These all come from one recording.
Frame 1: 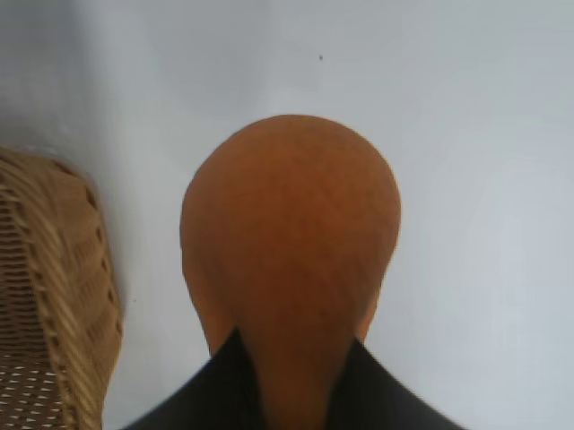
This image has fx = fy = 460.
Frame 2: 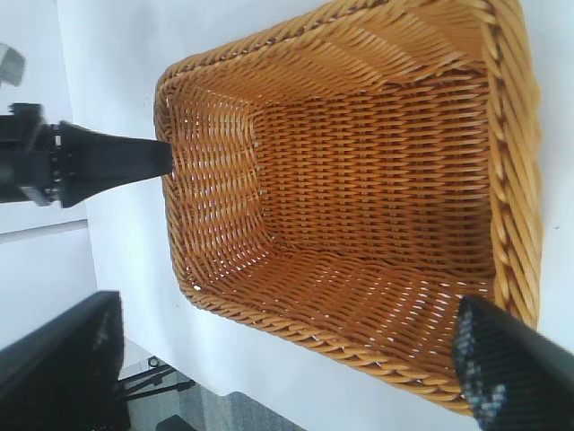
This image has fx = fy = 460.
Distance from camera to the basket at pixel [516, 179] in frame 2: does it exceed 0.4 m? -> nope
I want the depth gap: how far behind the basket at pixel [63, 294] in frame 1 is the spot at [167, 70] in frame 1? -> 0.051 m
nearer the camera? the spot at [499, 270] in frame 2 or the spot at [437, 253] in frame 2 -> the spot at [499, 270] in frame 2
